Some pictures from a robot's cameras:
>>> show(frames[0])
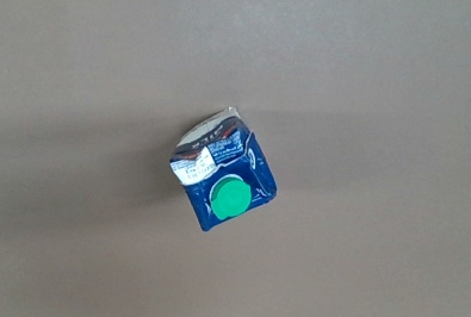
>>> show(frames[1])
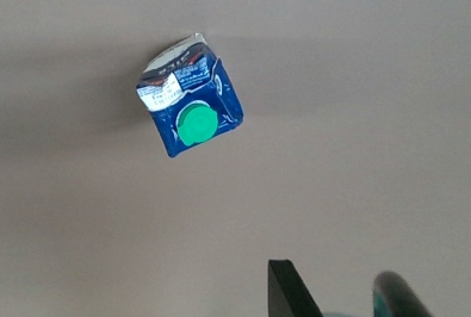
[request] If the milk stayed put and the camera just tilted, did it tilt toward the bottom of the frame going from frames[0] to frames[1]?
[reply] Yes.
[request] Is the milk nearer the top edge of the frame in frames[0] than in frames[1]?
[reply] No.
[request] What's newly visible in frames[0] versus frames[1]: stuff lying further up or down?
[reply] Up.
